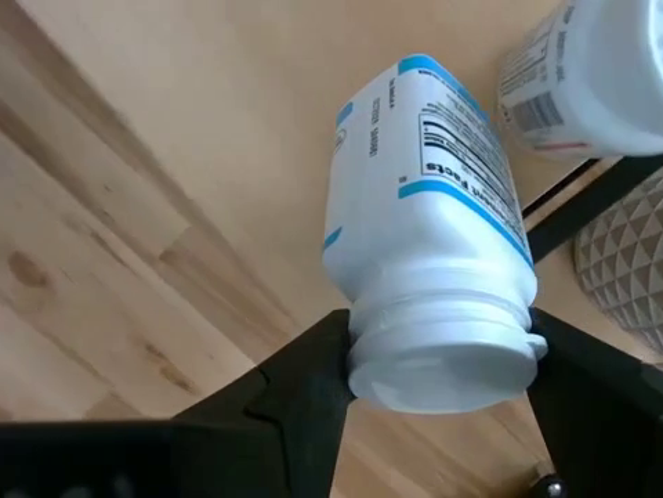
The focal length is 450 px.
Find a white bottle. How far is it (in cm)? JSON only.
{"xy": [426, 249], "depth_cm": 9.0}
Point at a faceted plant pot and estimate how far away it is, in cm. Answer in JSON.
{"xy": [637, 244], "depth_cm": 24.7}
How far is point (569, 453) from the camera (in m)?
0.081
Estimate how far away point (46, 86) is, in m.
0.299
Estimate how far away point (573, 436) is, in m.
0.080
